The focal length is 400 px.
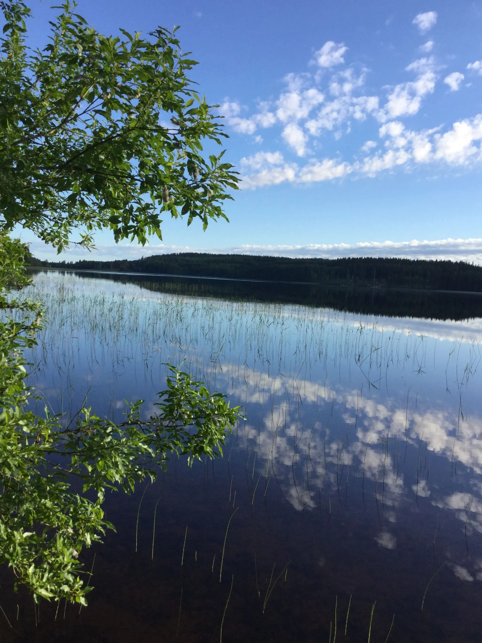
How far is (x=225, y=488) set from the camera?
646 centimetres

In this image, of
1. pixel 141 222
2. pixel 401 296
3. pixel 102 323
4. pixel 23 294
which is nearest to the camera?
pixel 141 222

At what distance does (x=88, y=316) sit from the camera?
20688mm

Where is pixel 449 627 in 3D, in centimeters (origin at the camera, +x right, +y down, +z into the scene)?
(218, 320, 417)

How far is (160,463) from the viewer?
12.2ft

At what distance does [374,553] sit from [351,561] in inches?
14.4

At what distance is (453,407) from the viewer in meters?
10.9

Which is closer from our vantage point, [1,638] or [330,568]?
[1,638]

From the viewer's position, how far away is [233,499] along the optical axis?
6.16 metres

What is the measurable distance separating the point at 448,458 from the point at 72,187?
8116 millimetres

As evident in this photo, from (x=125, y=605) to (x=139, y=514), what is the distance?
4.80ft

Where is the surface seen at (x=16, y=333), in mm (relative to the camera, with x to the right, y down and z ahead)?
(-2042, 111, 3629)

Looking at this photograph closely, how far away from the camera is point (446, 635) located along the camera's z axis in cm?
409

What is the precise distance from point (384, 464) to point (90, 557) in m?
5.21

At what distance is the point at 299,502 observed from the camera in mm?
6199

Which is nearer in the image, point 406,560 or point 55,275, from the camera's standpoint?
point 406,560

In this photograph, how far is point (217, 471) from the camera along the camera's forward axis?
6.94 meters

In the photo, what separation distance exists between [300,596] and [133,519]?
2433mm

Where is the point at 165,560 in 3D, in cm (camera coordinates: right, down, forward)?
(-91, 290, 484)

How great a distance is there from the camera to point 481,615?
4.32m

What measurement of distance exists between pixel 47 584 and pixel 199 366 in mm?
10288

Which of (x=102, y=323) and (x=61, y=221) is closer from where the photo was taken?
(x=61, y=221)

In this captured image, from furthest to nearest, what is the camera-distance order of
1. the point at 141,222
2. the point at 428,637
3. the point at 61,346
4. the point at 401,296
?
the point at 401,296 → the point at 61,346 → the point at 428,637 → the point at 141,222
